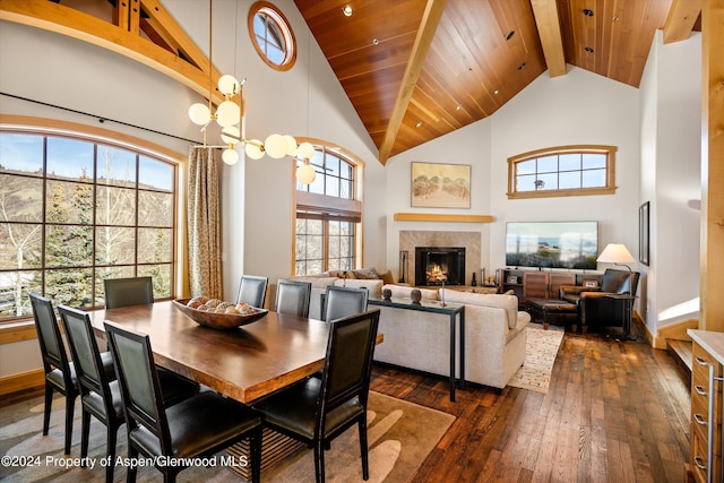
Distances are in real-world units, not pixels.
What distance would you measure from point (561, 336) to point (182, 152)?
5.75m

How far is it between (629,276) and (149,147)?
696 centimetres

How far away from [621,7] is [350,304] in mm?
5265

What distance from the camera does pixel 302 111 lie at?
5.44m

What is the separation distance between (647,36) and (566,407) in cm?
525

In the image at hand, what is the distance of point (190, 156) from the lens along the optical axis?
4238 millimetres

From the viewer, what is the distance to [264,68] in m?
4.80

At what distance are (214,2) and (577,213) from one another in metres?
7.18

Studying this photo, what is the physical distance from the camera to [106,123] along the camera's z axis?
3.57 meters

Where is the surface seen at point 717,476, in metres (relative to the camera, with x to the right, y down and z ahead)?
(1.63, 1.08, 1.60)

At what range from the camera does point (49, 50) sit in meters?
3.16

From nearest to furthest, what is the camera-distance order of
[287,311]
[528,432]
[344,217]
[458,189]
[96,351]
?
[96,351]
[528,432]
[287,311]
[344,217]
[458,189]

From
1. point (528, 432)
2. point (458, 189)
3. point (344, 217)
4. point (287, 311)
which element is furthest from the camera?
point (458, 189)

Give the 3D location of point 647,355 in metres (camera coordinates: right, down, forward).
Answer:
(3.49, 1.39, 4.26)

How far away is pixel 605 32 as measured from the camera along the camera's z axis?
5.36 m

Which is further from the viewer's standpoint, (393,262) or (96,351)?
(393,262)

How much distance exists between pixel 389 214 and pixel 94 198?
528 cm

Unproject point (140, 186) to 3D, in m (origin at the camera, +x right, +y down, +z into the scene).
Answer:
(-2.56, -0.64, 4.03)

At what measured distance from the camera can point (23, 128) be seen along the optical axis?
3.11 metres

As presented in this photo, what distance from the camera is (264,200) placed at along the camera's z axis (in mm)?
4738

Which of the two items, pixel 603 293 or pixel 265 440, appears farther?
pixel 603 293

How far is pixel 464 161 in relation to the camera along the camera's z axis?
8000 mm

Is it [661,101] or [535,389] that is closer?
[535,389]
